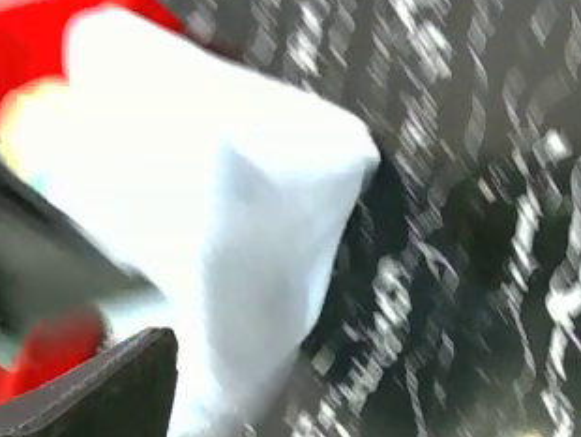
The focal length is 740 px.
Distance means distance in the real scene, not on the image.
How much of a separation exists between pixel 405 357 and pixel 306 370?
0.277 ft

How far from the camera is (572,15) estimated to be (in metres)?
0.497

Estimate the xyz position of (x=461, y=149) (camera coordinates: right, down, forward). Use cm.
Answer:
(12.4, -5.0, 51.9)

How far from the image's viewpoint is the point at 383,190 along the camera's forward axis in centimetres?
55.1

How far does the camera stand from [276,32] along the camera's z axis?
0.690 meters

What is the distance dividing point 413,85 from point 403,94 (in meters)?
0.010

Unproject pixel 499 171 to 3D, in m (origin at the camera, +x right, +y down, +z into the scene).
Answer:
(0.144, -0.032, 0.493)

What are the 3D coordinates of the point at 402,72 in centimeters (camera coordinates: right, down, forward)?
(8.9, -11.5, 57.9)

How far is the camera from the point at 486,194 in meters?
0.494

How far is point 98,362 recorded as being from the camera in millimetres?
128

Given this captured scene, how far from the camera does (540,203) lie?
46.7 cm

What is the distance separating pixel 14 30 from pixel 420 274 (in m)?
0.631

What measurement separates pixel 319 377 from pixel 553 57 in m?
0.282

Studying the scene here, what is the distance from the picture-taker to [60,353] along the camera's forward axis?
26.82 inches

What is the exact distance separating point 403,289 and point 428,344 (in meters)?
0.045

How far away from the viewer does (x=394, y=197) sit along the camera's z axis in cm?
54.3

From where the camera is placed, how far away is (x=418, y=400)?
0.476m
